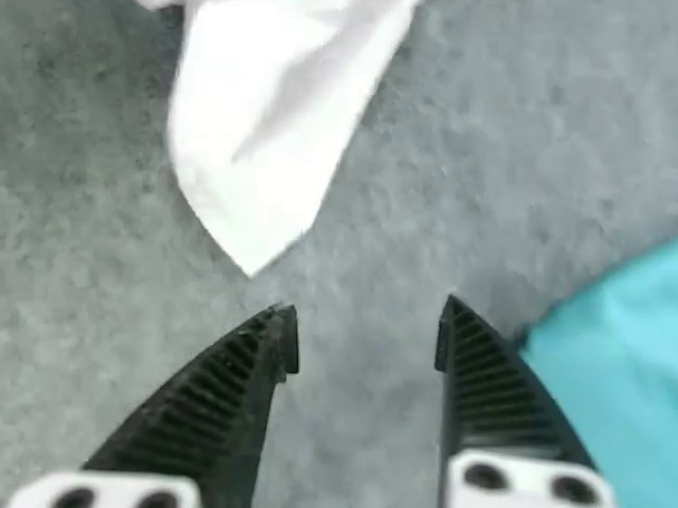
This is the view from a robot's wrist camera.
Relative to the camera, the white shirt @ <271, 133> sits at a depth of 16 centimeters.
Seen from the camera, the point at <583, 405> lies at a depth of 19 centimeters.
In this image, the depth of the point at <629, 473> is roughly 20 centimeters.
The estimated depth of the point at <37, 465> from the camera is 18 centimeters.
